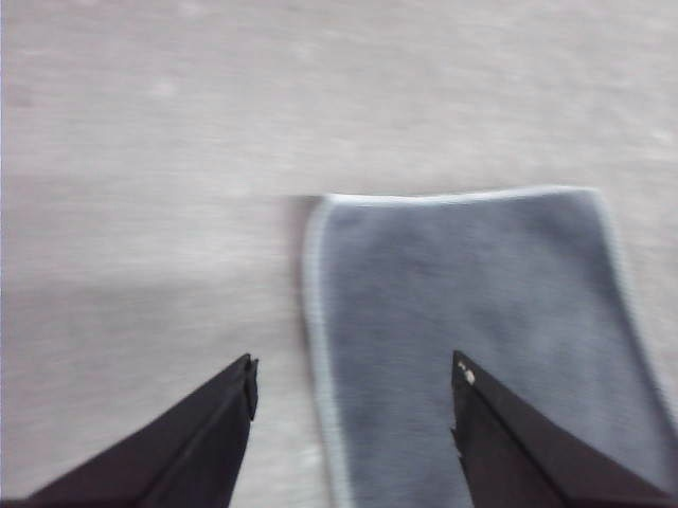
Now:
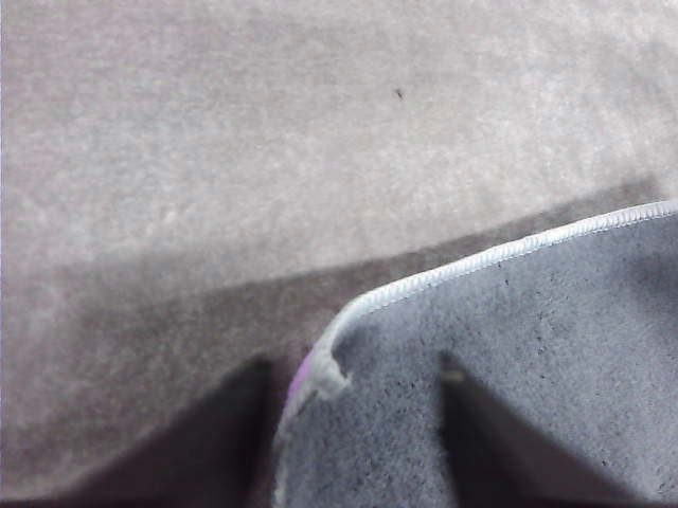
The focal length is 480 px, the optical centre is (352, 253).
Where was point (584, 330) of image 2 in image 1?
[503, 253]
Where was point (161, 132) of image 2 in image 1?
[283, 135]
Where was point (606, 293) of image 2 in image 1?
[524, 238]
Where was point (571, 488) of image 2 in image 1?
on the gripper
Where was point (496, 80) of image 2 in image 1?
[458, 124]
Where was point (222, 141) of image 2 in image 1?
[307, 140]
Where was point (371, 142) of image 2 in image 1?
[378, 146]
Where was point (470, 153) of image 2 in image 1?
[436, 157]
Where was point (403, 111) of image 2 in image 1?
[398, 135]
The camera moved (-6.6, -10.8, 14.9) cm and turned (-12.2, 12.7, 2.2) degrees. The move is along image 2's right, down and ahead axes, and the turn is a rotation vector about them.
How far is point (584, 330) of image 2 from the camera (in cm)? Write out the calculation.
In image 1: (503, 253)
Lens distortion: small
Without the rotation = (503, 253) rotated by (12.2, -12.7, -2.2) degrees = (392, 147)
Shift in x = 392 − 584 = -192 px
Pixels from centre = 392 − 352 = 40 px
Depth = (focal length × move right − pixels from centre × move ahead) ÷ shift = (480 × (-6.6) − 40 × 14.9) ÷ (-192) = (-3168 − 596) ÷ (-192) = -3764 ÷ (-192) = 19.6 cm
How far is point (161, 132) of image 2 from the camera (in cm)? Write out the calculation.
In image 1: (283, 135)
Lens distortion: small
Without the rotation = (283, 135) rotated by (12.2, -12.7, -2.2) degrees = (150, 12)
Shift in y = 12 − 132 = -120 px
Pixels from centre = 12 − 253 = -241 px
Depth = (focal length × move down − pixels from centre × move ahead) ÷ shift = (480 × (-10.8) − (-241) × 14.9) ÷ (-120) = (-5184 − (-3590.9)) ÷ (-120) = -1593.1 ÷ (-120) = 13.3 cm
